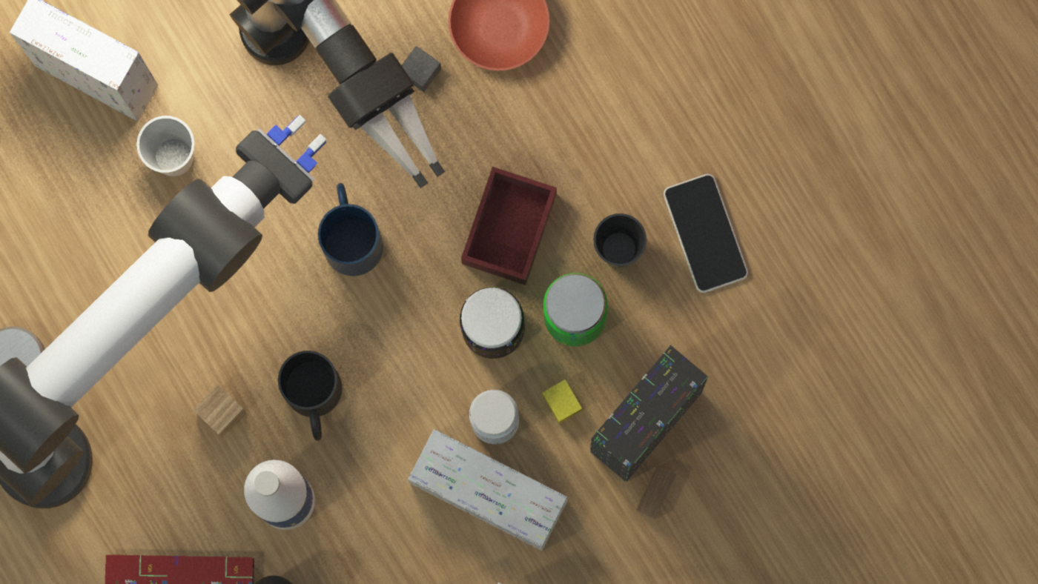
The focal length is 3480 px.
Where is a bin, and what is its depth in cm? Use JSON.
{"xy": [508, 225], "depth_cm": 461.1}
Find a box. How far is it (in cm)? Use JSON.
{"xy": [648, 413], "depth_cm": 437.7}
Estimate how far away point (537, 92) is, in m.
4.64
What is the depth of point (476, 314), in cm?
448.6
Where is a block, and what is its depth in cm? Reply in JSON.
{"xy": [562, 401], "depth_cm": 455.2}
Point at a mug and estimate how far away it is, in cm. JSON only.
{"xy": [310, 386], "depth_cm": 458.5}
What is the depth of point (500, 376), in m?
4.59
